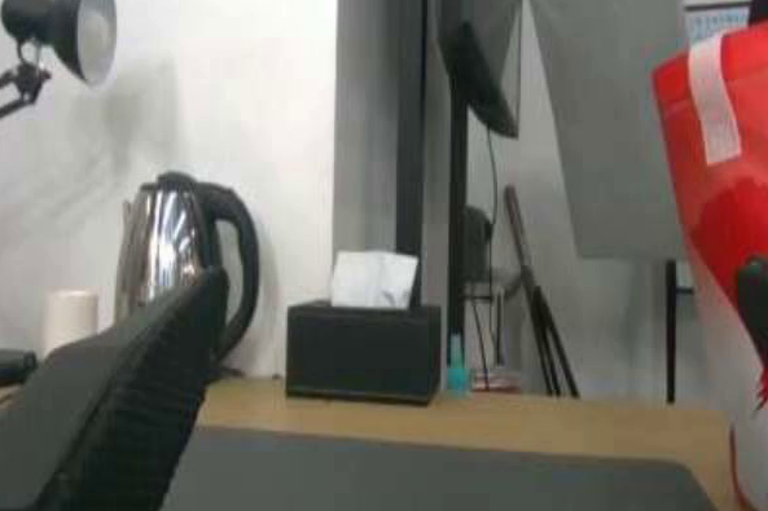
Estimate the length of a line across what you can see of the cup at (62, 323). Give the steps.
Physical size ~ 6.9 cm
Edge pixels: (43, 323), (96, 323)
Apparent size = 96 - 43 = 53 px
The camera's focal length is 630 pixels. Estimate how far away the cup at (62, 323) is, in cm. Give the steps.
Depth = focal length * physical size / apparent size = 630 * 6.9 / 53 = 82.0 cm
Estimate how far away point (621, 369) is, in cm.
315.6
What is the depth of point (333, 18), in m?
0.991
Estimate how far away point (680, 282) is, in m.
2.707
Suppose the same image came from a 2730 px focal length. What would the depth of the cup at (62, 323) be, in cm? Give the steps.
Depth = focal length * physical size / apparent size = 2730 * 6.9 / 53 = 355.4 cm
